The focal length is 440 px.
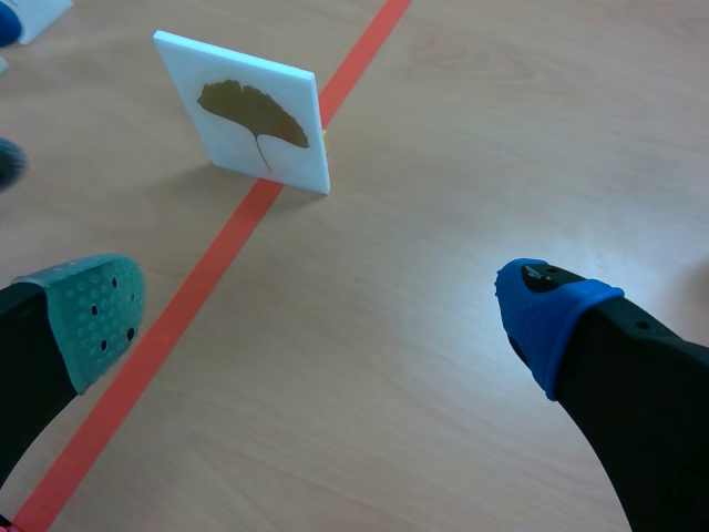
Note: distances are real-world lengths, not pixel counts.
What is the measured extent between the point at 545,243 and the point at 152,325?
10.06 inches

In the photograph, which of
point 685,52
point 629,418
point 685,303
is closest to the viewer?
point 629,418

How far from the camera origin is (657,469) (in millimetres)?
67

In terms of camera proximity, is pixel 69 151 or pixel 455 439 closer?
pixel 455 439

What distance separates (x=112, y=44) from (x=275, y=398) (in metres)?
0.35

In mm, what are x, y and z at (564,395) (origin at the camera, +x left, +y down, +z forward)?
(-44, 28, 93)

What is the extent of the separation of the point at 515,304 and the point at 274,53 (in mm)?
338

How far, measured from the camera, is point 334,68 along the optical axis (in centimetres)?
35.1

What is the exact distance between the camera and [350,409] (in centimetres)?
24.5

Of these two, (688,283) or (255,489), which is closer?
(255,489)

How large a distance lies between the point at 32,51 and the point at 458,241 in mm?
410

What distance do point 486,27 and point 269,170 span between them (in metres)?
0.22

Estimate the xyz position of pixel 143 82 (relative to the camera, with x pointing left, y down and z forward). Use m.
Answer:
(0.183, -0.152, 0.359)

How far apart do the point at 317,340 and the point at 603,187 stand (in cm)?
21.5

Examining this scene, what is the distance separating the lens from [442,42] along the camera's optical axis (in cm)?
35.4

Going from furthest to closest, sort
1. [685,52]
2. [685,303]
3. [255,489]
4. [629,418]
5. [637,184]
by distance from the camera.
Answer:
[685,52]
[637,184]
[685,303]
[255,489]
[629,418]

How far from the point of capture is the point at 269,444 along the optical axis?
0.24 metres

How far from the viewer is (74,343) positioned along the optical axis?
88 millimetres

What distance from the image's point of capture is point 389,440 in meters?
0.24

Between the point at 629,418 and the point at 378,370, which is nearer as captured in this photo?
the point at 629,418

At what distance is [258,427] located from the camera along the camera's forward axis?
244 mm

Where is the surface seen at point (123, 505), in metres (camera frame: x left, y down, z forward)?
(0.129, 0.132, 0.232)

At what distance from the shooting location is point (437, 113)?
1.065 feet
